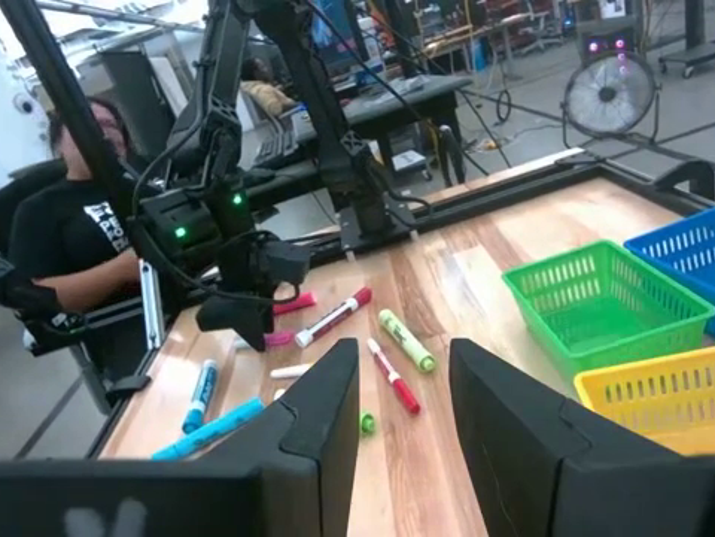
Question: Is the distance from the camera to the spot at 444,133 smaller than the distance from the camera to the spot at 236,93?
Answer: No

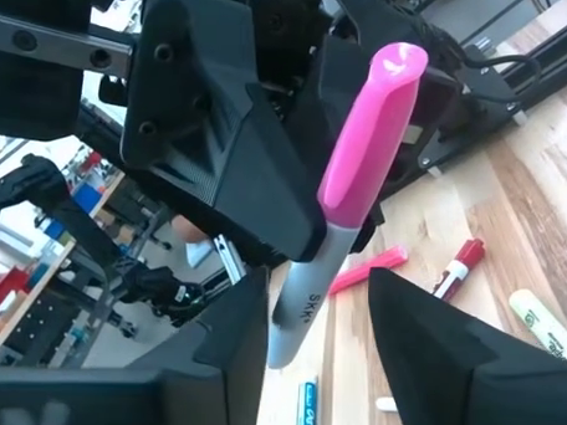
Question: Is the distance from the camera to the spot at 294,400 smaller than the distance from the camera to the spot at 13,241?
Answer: Yes

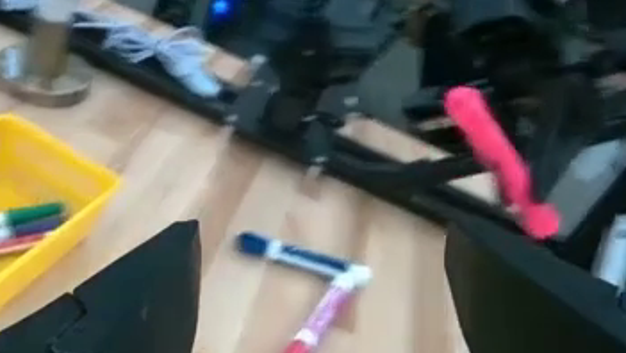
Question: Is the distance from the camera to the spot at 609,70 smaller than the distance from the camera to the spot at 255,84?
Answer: Yes

